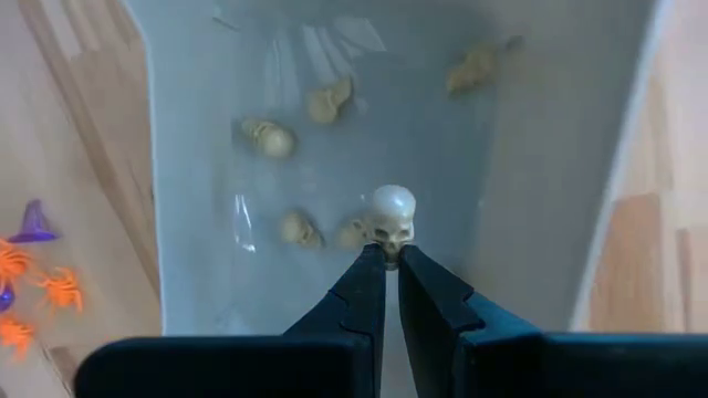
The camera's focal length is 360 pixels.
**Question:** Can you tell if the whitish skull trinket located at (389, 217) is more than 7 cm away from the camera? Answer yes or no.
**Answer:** yes

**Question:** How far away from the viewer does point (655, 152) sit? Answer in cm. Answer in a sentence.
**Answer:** The range from the camera to point (655, 152) is 16.4 cm.

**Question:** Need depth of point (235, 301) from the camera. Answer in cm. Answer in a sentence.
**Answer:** In this image, the depth of point (235, 301) is roughly 19.3 cm.

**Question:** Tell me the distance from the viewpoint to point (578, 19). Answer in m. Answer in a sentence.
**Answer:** In camera coordinates, point (578, 19) has a depth of 0.153 m.

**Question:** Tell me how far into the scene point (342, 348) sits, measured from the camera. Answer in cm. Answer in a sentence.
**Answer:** In this image, the depth of point (342, 348) is roughly 3.4 cm.

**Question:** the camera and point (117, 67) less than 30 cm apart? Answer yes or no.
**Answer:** yes

